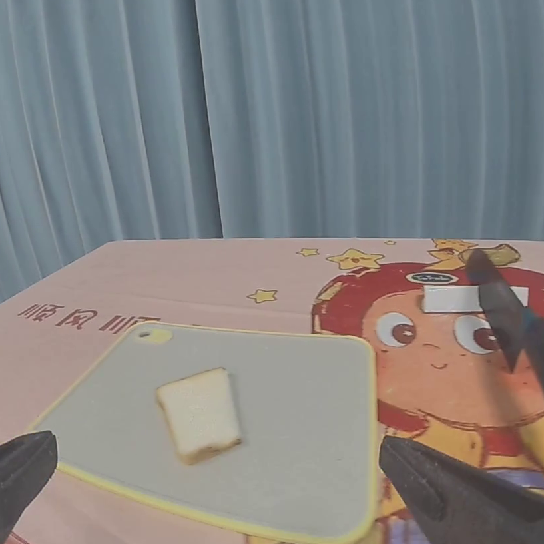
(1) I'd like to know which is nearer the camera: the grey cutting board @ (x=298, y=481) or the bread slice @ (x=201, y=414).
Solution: The grey cutting board.
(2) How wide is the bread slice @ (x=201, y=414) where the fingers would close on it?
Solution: 5.1 centimeters.
